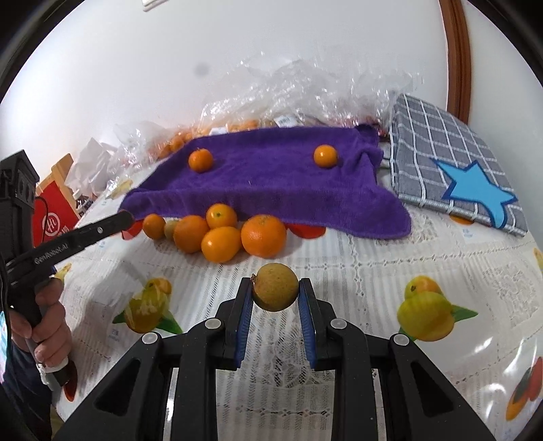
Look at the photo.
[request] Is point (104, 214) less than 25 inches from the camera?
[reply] Yes.
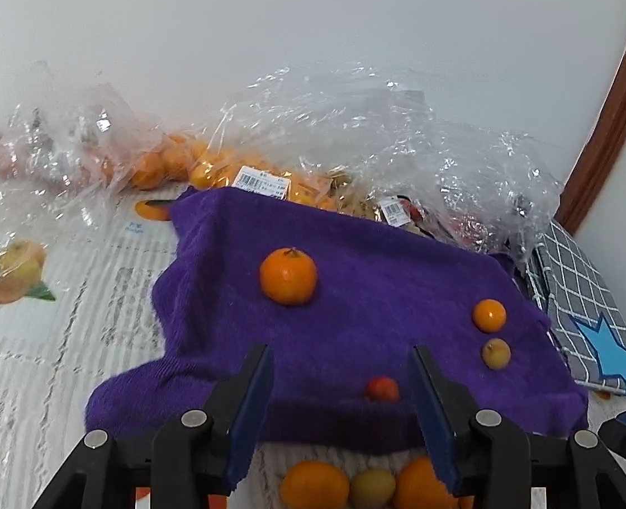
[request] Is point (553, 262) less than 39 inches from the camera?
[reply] Yes.
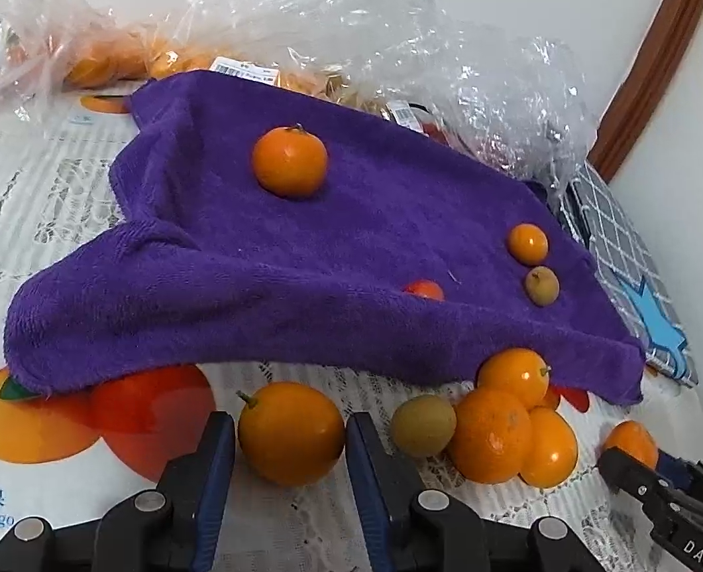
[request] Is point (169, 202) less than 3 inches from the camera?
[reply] No.
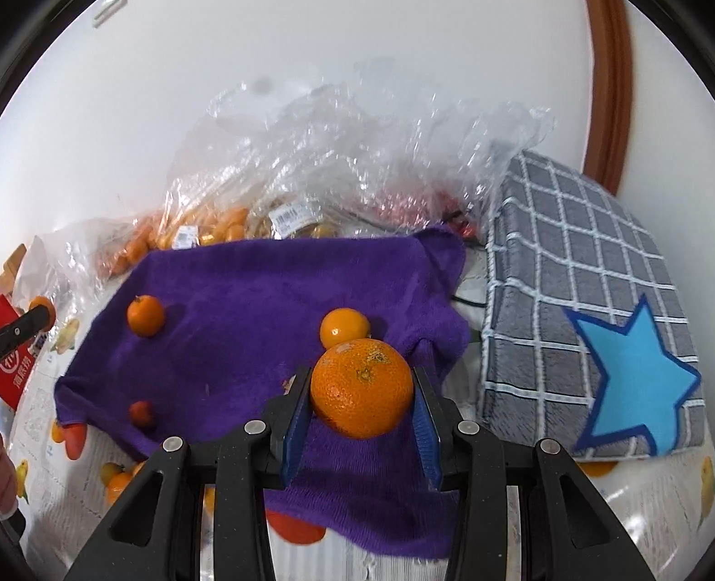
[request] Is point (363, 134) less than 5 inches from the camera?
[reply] No.
